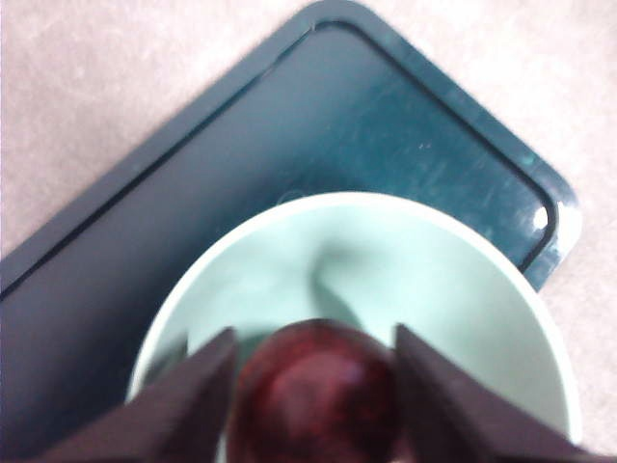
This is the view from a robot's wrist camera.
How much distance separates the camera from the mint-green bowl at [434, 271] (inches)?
5.6
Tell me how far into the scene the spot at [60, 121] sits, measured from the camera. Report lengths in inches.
7.4
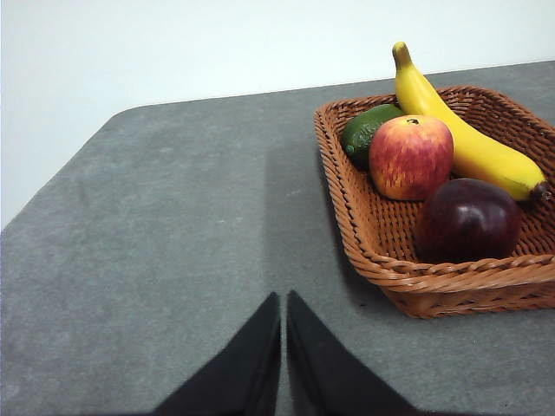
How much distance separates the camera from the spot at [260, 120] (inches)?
23.3
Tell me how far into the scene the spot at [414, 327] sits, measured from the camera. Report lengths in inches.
9.8
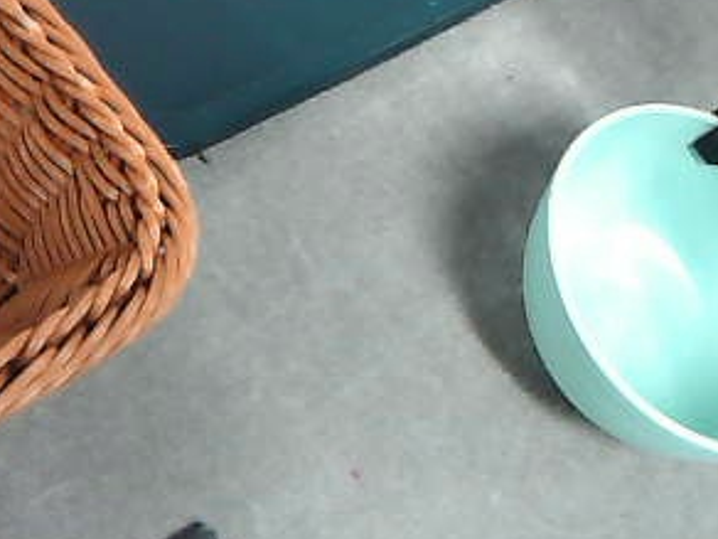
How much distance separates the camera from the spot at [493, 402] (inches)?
14.2
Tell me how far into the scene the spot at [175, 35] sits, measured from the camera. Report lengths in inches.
14.7
